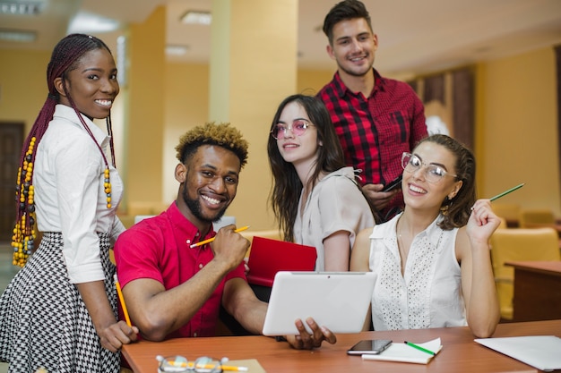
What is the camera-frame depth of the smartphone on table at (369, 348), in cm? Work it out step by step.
Edge pixels: (349, 348), (389, 346)
Physical size parallel to the image plane ≈ 11.5 cm
Apparent size = sqrt((389 - 349)^2 + (348 - 346)^2) = 40 px
Focal length ≈ 660 px
Distance = focal length * physical size / apparent size = 660 * 11.5 / 40 = 189.8 cm
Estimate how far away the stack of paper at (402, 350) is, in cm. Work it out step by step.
Edge pixels: (361, 357), (441, 349)
Physical size parallel to the image plane ≈ 22.6 cm
Apparent size = sqrt((441 - 361)^2 + (357 - 349)^2) = 80 px
Distance = focal length * physical size / apparent size = 660 * 22.6 / 80 = 186.5 cm
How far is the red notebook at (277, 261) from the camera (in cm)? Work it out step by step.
Edge pixels: (248, 258), (314, 270)
Physical size parallel to the image plane ≈ 25.1 cm
Apparent size = sqrt((314 - 248)^2 + (270 - 258)^2) = 67 px
Distance = focal length * physical size / apparent size = 660 * 25.1 / 67 = 247.3 cm
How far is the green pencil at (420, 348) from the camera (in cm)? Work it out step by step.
Edge pixels: (404, 341), (435, 355)
Physical size parallel to the image plane ≈ 9.9 cm
Apparent size = sqrt((435 - 404)^2 + (355 - 341)^2) = 34 px
Distance = focal length * physical size / apparent size = 660 * 9.9 / 34 = 192.2 cm
